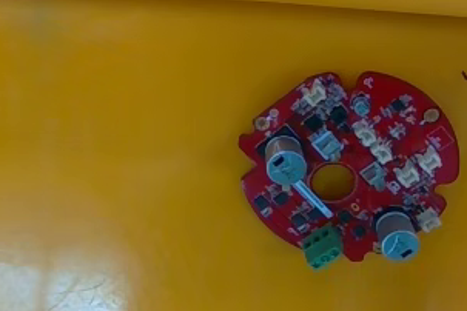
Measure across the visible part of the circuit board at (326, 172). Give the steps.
Actual size: about 9.1 cm
Edge pixels: (251, 205), (447, 120)
Size in pixels = sqrt((447 - 251)^2 + (205 - 120)^2) = 214 px
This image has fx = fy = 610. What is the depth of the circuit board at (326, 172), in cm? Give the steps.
Depth = focal length * actual size / size in pixels = 610 * 9.1 / 214 = 25.9 cm
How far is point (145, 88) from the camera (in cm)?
25.7
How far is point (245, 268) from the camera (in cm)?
29.0
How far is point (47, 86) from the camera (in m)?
0.255
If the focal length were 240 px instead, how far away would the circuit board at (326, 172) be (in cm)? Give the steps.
Depth = focal length * actual size / size in pixels = 240 * 9.1 / 214 = 10.2 cm
